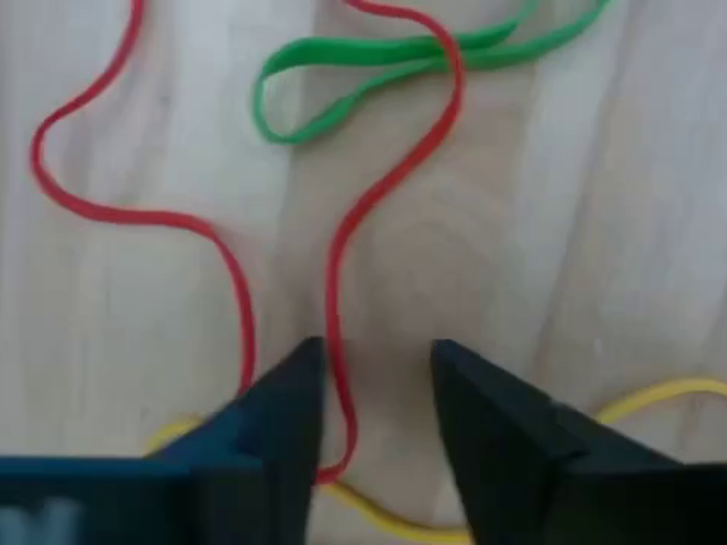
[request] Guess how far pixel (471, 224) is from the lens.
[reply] 3.6 in
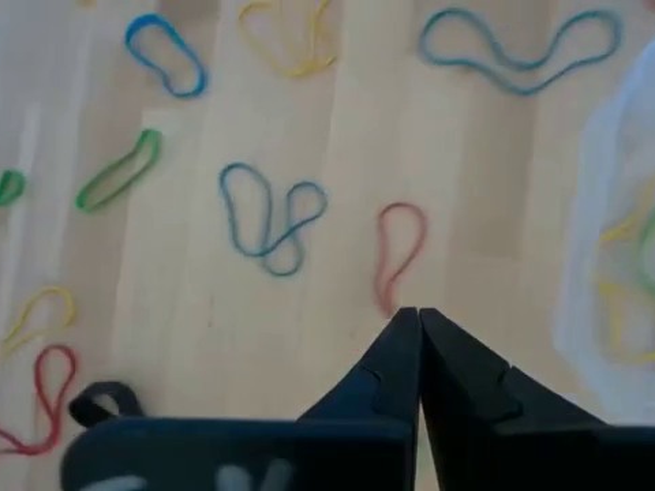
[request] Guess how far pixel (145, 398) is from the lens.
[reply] 12.9 in
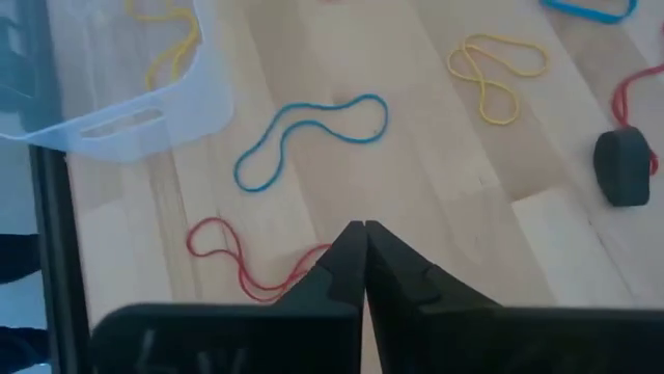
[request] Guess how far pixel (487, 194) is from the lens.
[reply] 9.6 in
